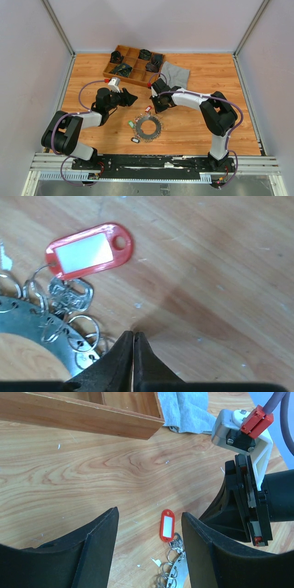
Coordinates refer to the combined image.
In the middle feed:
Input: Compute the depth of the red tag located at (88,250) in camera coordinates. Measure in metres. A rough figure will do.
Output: 0.13 metres
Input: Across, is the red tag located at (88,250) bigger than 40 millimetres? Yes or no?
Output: no
